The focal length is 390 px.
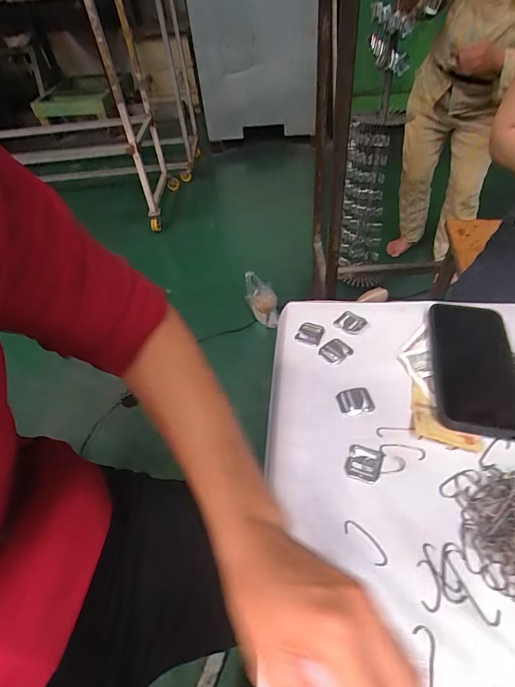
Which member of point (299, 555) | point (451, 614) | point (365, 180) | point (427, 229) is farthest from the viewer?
point (427, 229)

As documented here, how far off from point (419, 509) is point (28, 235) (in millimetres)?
349

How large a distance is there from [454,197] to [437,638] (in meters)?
1.899

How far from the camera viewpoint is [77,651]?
363 mm

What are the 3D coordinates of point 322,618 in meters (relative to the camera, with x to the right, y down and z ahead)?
(0.030, 0.129, 0.181)

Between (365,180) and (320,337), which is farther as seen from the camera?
(365,180)

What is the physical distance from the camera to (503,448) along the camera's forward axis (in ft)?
1.174

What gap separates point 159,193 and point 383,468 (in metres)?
2.609

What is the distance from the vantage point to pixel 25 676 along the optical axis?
242 mm

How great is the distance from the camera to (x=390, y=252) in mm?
2038

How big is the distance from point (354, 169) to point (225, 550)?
5.076ft

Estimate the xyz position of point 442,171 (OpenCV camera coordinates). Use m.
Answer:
(0.928, -0.861, 1.941)

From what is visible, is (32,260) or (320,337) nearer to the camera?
(32,260)

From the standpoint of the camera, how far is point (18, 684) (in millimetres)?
239

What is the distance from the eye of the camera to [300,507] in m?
0.332

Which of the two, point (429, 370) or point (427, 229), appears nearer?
point (429, 370)

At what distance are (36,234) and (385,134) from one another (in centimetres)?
148.7

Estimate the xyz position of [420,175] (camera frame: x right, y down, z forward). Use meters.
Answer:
(0.750, -0.773, 1.784)

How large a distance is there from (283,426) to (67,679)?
0.301 metres

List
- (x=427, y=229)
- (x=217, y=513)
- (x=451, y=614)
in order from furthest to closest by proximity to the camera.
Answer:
(x=427, y=229), (x=451, y=614), (x=217, y=513)

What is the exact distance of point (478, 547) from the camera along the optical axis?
0.992 feet

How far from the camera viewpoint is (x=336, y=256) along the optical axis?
3.326 feet

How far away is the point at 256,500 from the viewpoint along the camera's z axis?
250 millimetres
